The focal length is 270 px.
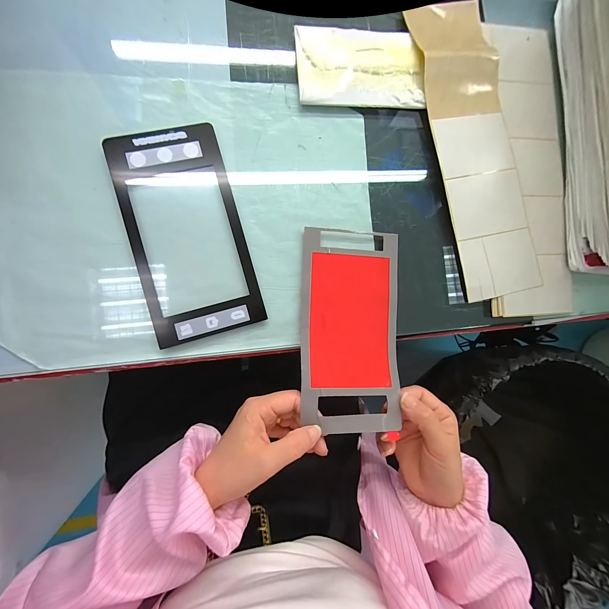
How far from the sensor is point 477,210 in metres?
0.305

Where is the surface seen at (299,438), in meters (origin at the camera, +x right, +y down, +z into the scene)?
(-0.004, 0.112, 0.228)

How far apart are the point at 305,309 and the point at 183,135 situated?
0.205 meters

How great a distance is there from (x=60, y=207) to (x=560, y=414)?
98.4 centimetres

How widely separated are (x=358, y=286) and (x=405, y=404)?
0.124 meters

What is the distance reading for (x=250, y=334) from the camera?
270 millimetres

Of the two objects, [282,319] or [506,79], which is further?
[506,79]

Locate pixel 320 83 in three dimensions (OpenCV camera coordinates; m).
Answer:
(0.017, -0.230, 0.285)

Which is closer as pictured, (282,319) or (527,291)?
(282,319)

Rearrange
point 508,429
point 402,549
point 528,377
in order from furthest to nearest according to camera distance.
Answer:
point 508,429, point 528,377, point 402,549

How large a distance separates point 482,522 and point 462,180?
13.12 inches

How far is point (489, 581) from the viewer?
253 millimetres

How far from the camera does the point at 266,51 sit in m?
0.289

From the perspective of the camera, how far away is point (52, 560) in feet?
0.795

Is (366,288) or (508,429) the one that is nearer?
(366,288)

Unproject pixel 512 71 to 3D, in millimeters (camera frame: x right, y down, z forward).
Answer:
(242, -271, 318)

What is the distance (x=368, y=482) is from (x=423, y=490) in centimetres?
5.7

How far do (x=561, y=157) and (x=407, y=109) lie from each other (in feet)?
0.632

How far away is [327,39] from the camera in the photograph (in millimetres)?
286

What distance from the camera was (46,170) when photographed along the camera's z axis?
0.799 ft

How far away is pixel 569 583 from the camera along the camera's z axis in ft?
1.848

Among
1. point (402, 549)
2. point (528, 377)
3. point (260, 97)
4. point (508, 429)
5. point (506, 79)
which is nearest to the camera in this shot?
point (402, 549)

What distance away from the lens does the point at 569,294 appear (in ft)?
1.033
